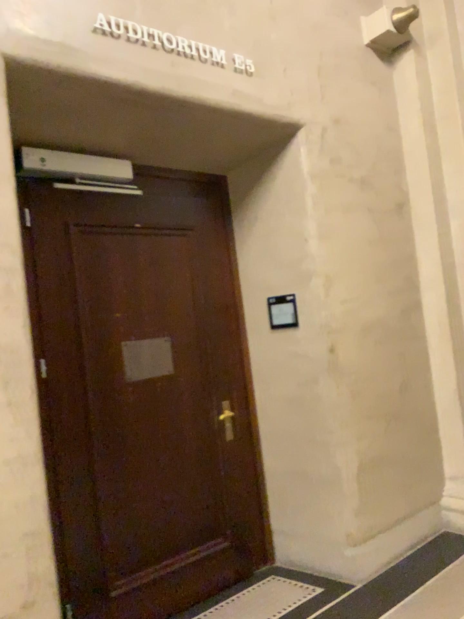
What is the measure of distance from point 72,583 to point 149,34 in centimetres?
266

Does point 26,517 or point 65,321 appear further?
point 65,321

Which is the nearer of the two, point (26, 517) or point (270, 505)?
point (26, 517)

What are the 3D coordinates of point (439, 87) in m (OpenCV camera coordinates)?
(1.45, -1.55, 3.64)

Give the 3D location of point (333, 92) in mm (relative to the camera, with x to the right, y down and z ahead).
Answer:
(640, -1373, 3303)

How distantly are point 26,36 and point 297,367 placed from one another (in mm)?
2176

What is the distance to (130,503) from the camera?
9.08ft

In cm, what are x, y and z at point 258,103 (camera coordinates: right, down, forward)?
(14, -113, 288)

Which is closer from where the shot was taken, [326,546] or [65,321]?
[65,321]

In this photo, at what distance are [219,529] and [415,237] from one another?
7.68ft

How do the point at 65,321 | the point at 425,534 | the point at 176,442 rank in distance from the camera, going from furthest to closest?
the point at 425,534 > the point at 176,442 > the point at 65,321

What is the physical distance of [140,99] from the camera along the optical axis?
7.98 ft

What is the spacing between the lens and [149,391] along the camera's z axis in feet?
9.58

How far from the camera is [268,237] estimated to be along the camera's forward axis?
10.6ft

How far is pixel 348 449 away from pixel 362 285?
40.3 inches

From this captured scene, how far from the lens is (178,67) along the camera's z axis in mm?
2537

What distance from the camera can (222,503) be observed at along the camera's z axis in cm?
316

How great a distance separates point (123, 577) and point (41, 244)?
177cm

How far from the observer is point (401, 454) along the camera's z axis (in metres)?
3.40

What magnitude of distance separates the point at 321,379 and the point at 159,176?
5.09ft

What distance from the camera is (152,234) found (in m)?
3.04

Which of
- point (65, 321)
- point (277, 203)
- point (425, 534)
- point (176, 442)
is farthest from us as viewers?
point (425, 534)

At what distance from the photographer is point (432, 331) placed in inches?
145
